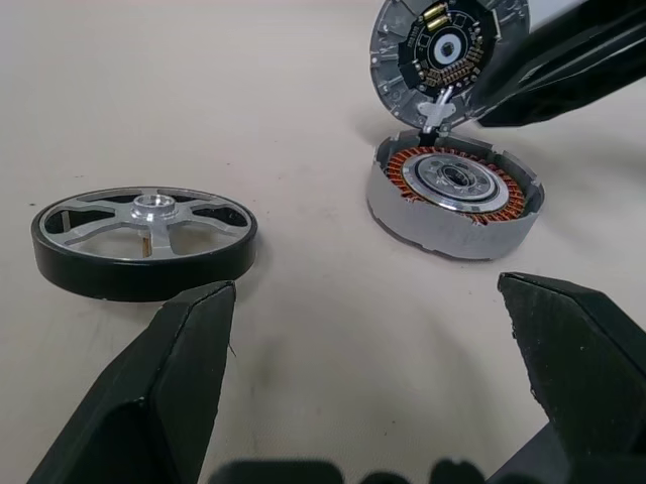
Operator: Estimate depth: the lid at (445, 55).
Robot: around 21.3 cm
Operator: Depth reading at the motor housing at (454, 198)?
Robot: around 19.6 cm
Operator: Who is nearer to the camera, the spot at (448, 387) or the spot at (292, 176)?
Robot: the spot at (448, 387)
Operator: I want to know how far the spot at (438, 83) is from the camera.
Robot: around 22.1 cm
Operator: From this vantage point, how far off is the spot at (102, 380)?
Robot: around 6.2 cm
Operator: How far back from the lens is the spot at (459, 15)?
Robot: around 20.1 cm
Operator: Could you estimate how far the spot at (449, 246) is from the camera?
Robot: around 19.1 cm
